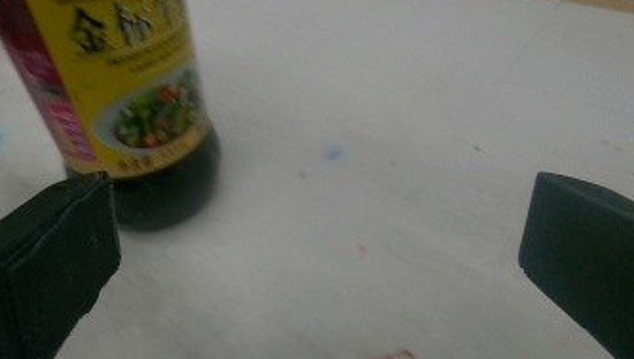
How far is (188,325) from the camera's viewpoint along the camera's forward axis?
5.54 inches

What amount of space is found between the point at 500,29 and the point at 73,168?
30.3 cm

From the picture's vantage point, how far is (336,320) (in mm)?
145

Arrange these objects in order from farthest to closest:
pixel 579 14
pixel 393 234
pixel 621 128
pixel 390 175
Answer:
pixel 579 14 → pixel 621 128 → pixel 390 175 → pixel 393 234

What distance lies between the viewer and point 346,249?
0.167m

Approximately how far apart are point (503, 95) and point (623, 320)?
20.2cm

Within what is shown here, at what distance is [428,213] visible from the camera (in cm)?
18.3

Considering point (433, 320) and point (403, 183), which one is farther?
point (403, 183)

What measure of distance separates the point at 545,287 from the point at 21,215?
0.322 feet

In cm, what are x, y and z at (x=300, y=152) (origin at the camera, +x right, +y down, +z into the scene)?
(-0.8, -1.4, 20.9)

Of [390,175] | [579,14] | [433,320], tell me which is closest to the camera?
[433,320]

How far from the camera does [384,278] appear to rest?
15.8 centimetres

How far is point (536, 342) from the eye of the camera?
0.471ft

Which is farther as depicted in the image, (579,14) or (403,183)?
(579,14)

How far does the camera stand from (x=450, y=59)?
28.2 cm

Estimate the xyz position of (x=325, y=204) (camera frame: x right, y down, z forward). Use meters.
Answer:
(0.003, 0.011, 0.185)

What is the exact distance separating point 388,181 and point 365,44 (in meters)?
0.139

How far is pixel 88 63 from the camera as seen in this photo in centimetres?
11.5

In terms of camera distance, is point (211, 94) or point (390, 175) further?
point (211, 94)

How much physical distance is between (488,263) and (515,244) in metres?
0.017

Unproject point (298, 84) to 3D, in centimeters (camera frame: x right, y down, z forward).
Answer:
(-1.1, -5.9, 25.5)

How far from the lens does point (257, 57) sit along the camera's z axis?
0.279 m

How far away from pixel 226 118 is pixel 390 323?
140 mm
